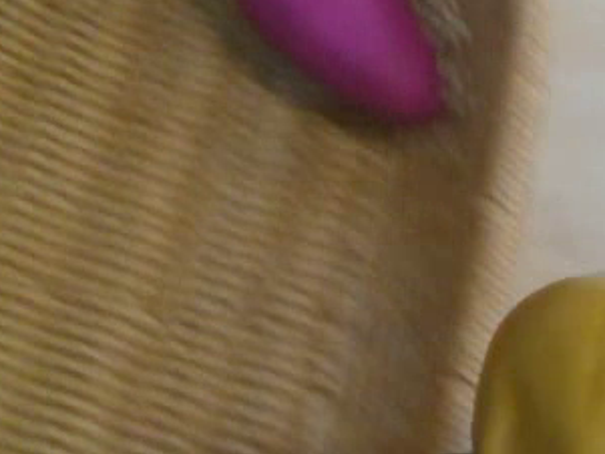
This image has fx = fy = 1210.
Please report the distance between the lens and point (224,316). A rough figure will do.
14 inches
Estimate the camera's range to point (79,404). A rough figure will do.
14 inches
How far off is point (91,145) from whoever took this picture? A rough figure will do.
15 inches
